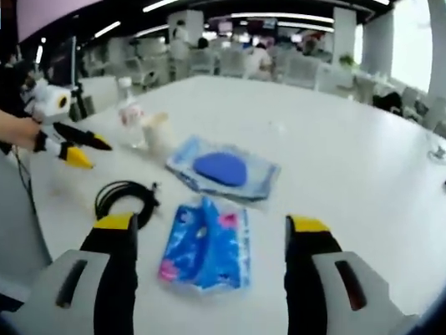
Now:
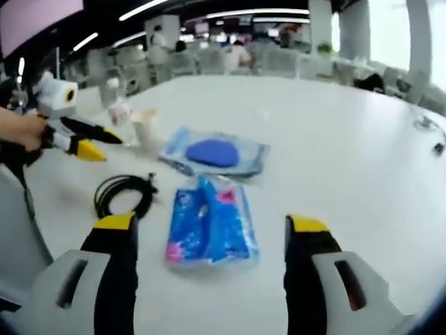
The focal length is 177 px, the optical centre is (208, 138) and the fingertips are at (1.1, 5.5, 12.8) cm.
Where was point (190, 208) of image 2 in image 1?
[189, 226]
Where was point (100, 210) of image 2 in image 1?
[100, 215]
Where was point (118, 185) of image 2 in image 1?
[119, 190]
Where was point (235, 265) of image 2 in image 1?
[226, 293]
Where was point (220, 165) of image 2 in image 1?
[227, 184]
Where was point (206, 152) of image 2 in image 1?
[214, 167]
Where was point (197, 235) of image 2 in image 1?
[192, 257]
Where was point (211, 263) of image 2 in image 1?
[201, 290]
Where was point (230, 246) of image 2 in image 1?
[223, 273]
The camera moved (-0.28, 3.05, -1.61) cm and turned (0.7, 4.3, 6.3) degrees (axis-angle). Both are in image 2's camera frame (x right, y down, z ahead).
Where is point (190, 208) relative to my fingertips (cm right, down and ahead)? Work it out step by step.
In image 1: (189, 226)
Lens distortion: too large to triangulate
Depth ≈ 23.8 cm
Right of the camera ≈ -2.7 cm
Down from the camera ≈ 10.0 cm
Offset = (right, down, depth) - fingertips = (-2.7, 10.0, 23.8) - (1.1, 5.5, 12.8) = (-3.8, 4.5, 11.0) cm
Would the fingertips close on that exact spot? no
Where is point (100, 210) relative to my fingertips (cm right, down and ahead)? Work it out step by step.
In image 1: (100, 215)
Lens distortion: too large to triangulate
Depth ≈ 23.5 cm
Right of the camera ≈ -17.9 cm
Down from the camera ≈ 12.0 cm
Offset = (right, down, depth) - fingertips = (-17.9, 12.0, 23.5) - (1.1, 5.5, 12.8) = (-19.0, 6.5, 10.7) cm
Would the fingertips close on that exact spot? no
